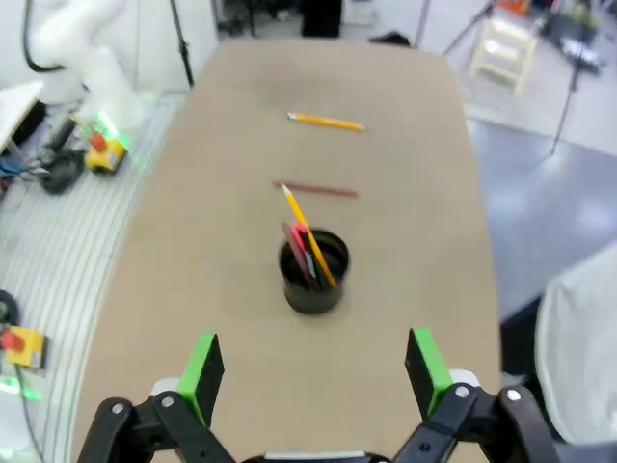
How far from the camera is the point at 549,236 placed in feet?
5.31

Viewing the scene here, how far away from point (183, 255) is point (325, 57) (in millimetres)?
571

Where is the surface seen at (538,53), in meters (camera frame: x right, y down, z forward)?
(2.252, -1.851, 2.568)

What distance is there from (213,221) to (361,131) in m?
0.32

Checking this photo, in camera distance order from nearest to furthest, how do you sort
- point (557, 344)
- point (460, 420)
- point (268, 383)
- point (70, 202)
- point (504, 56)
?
1. point (460, 420)
2. point (268, 383)
3. point (557, 344)
4. point (70, 202)
5. point (504, 56)

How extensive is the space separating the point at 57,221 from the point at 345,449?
2.619ft

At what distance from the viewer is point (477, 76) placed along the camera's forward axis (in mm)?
2262

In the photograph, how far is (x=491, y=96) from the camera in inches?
85.00

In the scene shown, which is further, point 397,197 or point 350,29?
point 350,29

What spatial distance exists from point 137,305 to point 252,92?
48.7 centimetres

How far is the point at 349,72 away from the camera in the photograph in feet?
2.39

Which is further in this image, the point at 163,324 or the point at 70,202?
the point at 70,202

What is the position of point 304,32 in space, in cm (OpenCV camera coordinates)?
(-3.2, -121.0, 178.2)

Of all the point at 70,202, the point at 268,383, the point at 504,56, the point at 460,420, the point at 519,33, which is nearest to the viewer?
the point at 460,420

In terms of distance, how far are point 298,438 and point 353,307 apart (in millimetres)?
191

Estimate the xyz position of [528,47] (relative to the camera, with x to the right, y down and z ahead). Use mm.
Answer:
(1550, -1372, 1863)

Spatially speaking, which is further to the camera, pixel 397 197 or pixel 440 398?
pixel 397 197

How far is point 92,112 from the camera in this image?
0.75 metres

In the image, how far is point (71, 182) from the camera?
759 millimetres

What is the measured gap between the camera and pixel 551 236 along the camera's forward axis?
5.308 feet

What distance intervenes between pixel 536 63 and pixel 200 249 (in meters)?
3.42

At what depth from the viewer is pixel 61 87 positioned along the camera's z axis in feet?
5.96

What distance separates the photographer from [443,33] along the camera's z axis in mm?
2530
